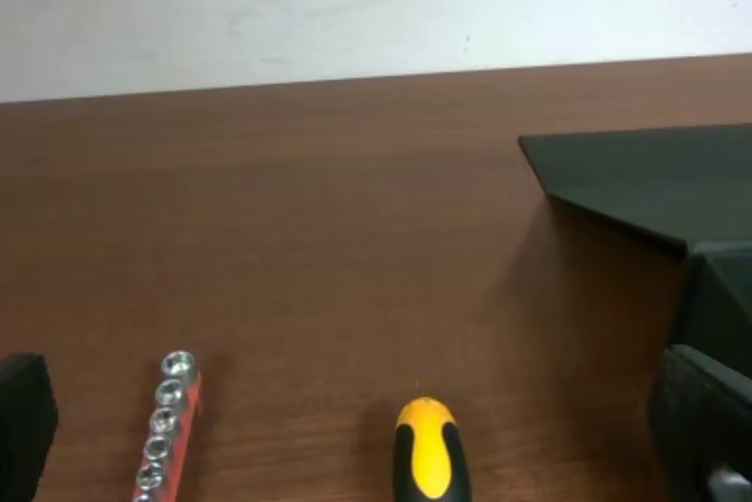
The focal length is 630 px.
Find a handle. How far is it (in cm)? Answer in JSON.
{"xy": [428, 458], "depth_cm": 23.4}
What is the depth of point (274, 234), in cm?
40.5
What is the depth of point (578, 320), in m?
0.333
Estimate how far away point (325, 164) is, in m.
0.477
